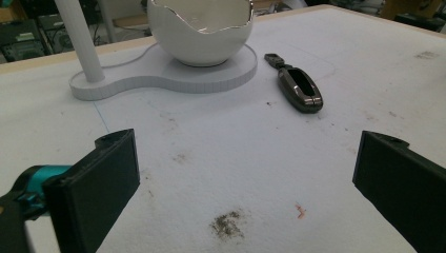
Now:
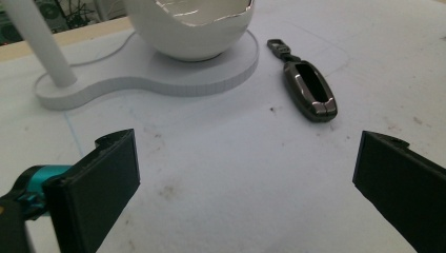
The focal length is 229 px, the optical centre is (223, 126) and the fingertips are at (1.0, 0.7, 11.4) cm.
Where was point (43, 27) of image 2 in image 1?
[87, 35]
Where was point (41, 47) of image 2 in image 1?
[83, 50]
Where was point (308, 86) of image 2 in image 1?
[299, 85]
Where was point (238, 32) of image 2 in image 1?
[239, 42]
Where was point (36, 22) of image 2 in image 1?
[84, 32]
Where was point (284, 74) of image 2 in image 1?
[278, 78]
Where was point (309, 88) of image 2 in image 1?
[300, 86]
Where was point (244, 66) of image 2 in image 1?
[245, 70]
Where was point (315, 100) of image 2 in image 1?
[304, 94]
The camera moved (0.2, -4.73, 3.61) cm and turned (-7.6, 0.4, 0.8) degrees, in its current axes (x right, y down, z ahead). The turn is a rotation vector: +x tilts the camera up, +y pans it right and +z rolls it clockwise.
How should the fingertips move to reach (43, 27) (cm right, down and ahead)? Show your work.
Match in image 1: (87, 35)
Lens distortion: small
With the camera's turn undone = (87, 35) rotated by (7.6, -0.4, -0.8) degrees = (74, -1)
Parallax in x = 74 - 43 = 31 px
Pixels from centre = 74 - 223 = -149 px
Depth = (focal length * move right - pixels from centre * move ahead) / parallax = (229 * 0.2 - (-149) * 3.61) / 31 = (45.8 - (-537.89)) / 31 = 583.69 / 31 = 18.8 cm
Right of the camera = (x - centre x) * depth / focal length = (43 - 223) * 18.8 / 229 = -14.8 cm
Down from the camera = (y - centre y) * depth / focal length = (27 - 126) * 18.8 / 229 = -8.1 cm
Offset = (right, down, depth) - fingertips = (-14.8, -8.1, 18.8) - (1.0, 0.7, 11.4) = (-15.8, -8.8, 7.4) cm
Would the fingertips close on that exact spot? no
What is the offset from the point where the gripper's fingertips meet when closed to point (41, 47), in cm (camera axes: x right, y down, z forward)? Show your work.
Match in image 1: (83, 50)
Lens distortion: small
With the camera's turn undone = (83, 50) rotated by (7.6, -0.4, -0.8) degrees = (72, 16)
Parallax in x = 72 - 41 = 31 px
Pixels from centre = 72 - 223 = -151 px
Depth = (focal length * move right - pixels from centre * move ahead) / parallax = (229 * 0.2 - (-151) * 3.61) / 31 = (45.8 - (-545.11)) / 31 = 590.91 / 31 = 19.1 cm
Right of the camera = (x - centre x) * depth / focal length = (41 - 223) * 19.1 / 229 = -15.2 cm
Down from the camera = (y - centre y) * depth / focal length = (47 - 126) * 19.1 / 229 = -6.6 cm
Offset = (right, down, depth) - fingertips = (-15.2, -6.6, 19.1) - (1.0, 0.7, 11.4) = (-16.2, -7.3, 7.7) cm
Would the fingertips close on that exact spot? no
